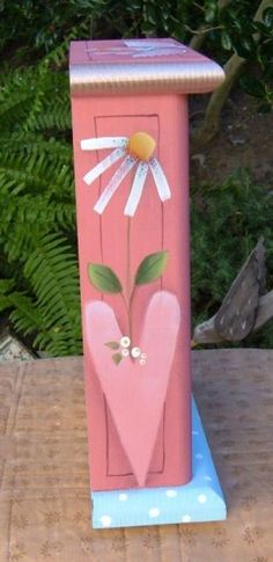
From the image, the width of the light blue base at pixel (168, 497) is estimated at 9 centimetres.
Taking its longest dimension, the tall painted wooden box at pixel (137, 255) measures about 28 centimetres.
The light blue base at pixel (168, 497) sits 85 centimetres from the camera.
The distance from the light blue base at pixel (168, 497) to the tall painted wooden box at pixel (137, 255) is 16 centimetres.
